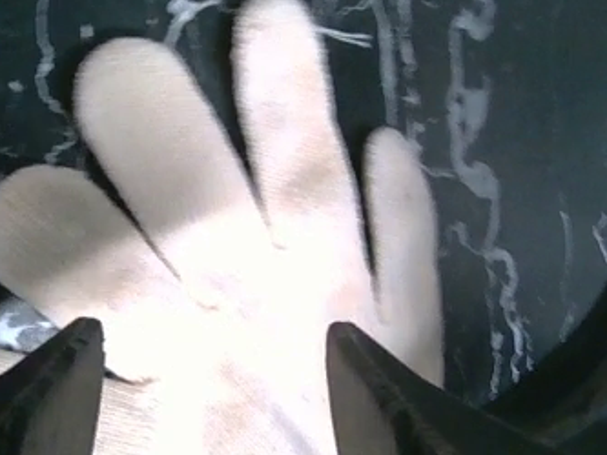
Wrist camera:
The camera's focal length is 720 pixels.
Is it the surface at (44, 35) or the surface at (436, 73) that's farther from the camera? Answer in a sentence.
=> The surface at (436, 73) is the farther one.
in the picture how much farther away the surface at (411, 113) is than the surface at (378, 419)
Tell me briefly.
=> 13.1 cm, approximately.
Tell me: the surface at (500, 33) or the surface at (73, 202), which is nearer the camera? Answer in a sentence.
=> I'd say the surface at (73, 202).
The surface at (77, 60): more than 10 cm from the lens or not? (Y/N)
=> Y
